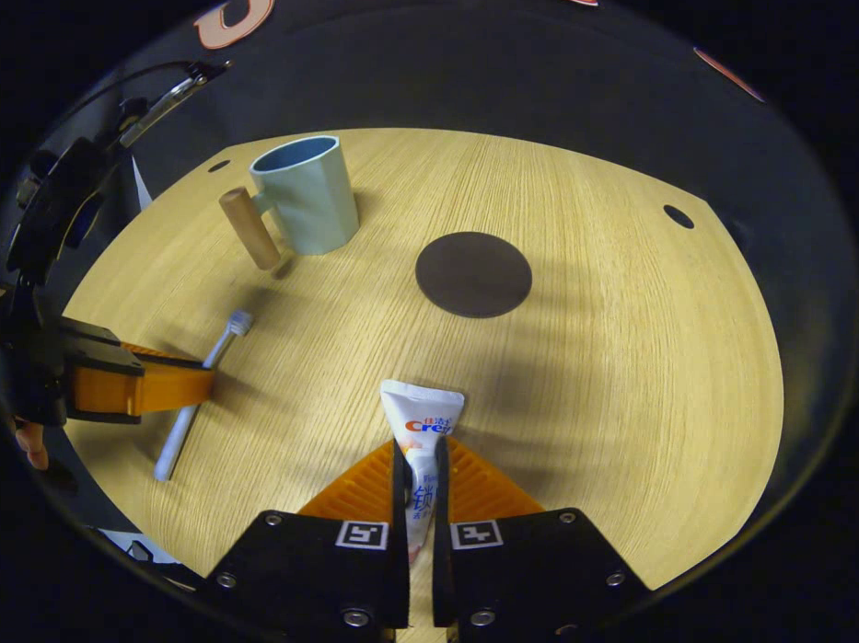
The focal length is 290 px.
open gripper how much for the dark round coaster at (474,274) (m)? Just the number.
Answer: 0.082
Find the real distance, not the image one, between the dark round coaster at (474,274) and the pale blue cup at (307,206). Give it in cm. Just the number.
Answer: 12.6
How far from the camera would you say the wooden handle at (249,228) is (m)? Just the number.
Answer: 0.156
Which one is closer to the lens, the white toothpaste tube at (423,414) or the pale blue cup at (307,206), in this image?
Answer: white toothpaste tube
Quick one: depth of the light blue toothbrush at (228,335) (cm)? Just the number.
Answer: 17.8
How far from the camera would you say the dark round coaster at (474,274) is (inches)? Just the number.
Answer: 7.7
